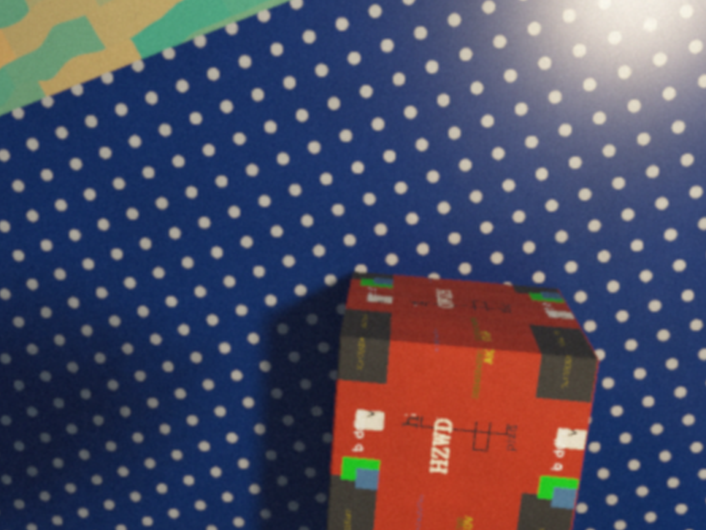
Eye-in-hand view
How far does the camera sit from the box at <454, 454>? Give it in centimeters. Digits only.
34.0
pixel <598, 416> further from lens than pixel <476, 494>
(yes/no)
yes
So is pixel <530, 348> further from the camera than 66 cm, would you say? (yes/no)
no
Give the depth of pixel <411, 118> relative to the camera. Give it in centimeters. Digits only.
39.2
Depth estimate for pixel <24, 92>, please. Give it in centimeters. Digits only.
40.1
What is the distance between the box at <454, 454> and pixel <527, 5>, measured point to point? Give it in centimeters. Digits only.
20.7
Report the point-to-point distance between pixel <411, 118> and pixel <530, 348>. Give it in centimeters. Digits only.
13.0
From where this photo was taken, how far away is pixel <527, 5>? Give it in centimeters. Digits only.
37.4
